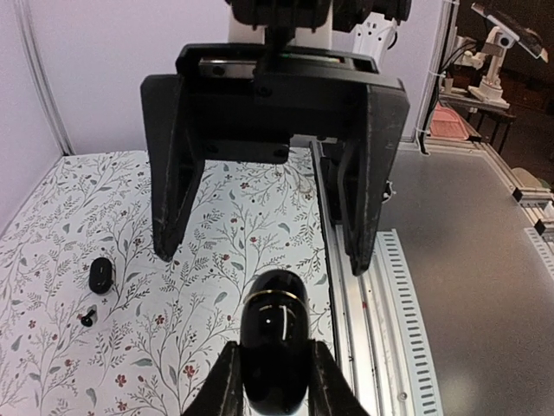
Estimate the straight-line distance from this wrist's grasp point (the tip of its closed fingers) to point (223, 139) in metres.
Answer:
0.112

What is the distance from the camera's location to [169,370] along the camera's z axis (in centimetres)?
31.9

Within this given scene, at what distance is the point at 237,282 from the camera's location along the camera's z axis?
42.3 cm

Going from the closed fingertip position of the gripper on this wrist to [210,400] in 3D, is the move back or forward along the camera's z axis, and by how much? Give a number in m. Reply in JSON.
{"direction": "back", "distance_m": 0.036}

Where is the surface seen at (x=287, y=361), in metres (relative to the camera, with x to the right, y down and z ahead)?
(0.004, 0.045, 0.076)

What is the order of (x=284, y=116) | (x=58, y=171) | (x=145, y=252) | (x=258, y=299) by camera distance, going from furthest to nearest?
(x=58, y=171) → (x=145, y=252) → (x=284, y=116) → (x=258, y=299)

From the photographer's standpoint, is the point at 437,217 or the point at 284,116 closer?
the point at 284,116

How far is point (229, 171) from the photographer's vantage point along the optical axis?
2.053 ft

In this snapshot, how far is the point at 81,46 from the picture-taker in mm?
555

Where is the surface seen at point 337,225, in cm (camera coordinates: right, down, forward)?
(10.9, 3.8, 50.7)

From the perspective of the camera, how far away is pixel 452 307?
1.231 feet

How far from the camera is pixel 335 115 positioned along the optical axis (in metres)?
0.147

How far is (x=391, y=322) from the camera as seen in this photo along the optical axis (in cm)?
36.7

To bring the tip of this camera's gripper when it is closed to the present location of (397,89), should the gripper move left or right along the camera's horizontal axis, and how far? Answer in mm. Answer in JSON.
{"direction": "right", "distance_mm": 54}

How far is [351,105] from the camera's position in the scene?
0.424 feet

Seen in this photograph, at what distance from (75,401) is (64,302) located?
0.169 meters

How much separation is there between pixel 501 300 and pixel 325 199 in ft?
1.226

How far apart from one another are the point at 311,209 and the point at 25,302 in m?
0.551

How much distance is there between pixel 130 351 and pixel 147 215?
266mm

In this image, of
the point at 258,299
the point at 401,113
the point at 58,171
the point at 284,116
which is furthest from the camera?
the point at 58,171

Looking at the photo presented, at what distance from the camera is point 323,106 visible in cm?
13.2

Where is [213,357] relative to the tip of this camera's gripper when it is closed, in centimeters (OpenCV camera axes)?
(-7.8, 14.3, 24.3)

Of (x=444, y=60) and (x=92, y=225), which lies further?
(x=444, y=60)

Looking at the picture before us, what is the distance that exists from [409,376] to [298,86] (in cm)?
36.7

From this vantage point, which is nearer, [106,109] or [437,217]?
[437,217]

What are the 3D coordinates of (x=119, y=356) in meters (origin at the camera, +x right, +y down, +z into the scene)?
(-0.211, 0.206, 0.326)

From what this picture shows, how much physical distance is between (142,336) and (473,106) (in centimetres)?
129.2
